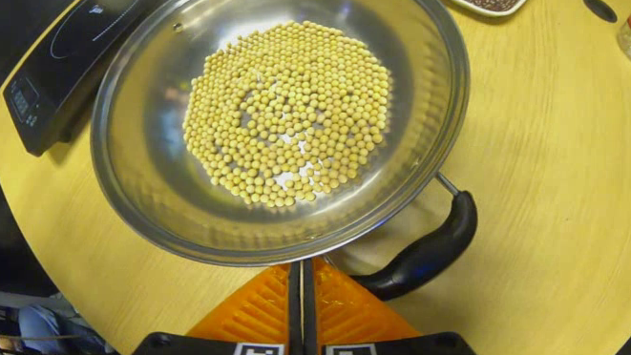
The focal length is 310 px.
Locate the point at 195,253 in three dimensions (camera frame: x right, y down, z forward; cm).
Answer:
(-5.7, 4.3, 13.5)

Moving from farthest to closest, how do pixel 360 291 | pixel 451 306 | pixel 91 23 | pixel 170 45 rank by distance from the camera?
pixel 91 23
pixel 170 45
pixel 451 306
pixel 360 291

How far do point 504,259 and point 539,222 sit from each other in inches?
1.65

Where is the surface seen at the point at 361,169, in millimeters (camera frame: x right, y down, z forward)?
(29, -5, 193)

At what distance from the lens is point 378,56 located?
20.3 centimetres

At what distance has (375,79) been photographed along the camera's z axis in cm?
20.3

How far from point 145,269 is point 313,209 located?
16.6 centimetres

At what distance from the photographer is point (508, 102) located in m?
0.214

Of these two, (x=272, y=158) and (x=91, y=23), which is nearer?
(x=272, y=158)

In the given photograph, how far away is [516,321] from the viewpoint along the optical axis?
16.7 cm

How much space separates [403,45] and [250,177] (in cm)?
14.8

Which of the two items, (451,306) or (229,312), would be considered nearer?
(229,312)

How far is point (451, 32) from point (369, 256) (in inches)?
6.63

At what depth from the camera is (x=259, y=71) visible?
228 mm

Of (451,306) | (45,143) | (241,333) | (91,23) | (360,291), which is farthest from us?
(91,23)

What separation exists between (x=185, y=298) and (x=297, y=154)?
0.528 ft

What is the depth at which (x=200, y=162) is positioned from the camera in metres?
0.214

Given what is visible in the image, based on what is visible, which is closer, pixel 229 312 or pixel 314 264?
pixel 229 312

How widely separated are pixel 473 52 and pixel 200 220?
10.79 inches

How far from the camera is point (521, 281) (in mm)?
176

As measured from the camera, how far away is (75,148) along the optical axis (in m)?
0.288

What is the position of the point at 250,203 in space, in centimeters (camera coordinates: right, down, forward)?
(-4.3, 2.1, 20.0)

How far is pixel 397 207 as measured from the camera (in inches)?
4.82
